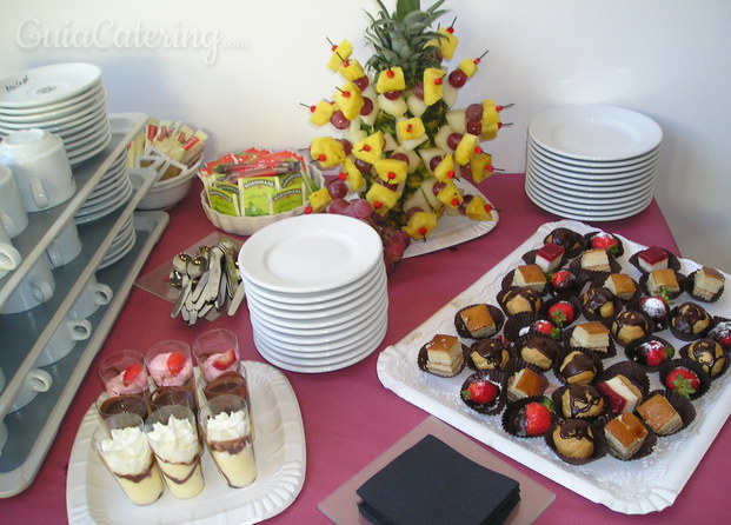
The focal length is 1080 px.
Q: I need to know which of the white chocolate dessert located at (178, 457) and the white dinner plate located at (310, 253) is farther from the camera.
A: the white dinner plate
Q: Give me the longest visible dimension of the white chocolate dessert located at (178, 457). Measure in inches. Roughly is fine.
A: 3 in
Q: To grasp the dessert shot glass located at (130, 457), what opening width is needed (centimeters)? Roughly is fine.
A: 4 cm
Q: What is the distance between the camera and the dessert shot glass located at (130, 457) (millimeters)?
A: 1016 mm
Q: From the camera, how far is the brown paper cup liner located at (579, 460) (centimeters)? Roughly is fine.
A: 105 cm
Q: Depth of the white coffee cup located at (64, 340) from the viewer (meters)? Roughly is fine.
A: 1.20 m
